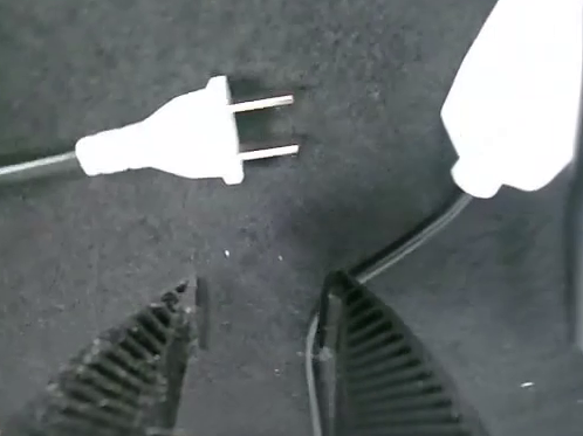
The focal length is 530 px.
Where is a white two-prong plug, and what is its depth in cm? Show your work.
Location: (187, 139)
Edges: (172, 100), (207, 176)
Span in the image = √((207 - 172)² + (176 - 100)²) = 84 px
Actual span ≈ 2.1 cm
Distance from the camera = focal length · actual span / span in the image = 530 · 2.1 / 84 = 13.2 cm
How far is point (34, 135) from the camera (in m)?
0.139
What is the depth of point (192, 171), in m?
0.134
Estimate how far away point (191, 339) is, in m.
0.120
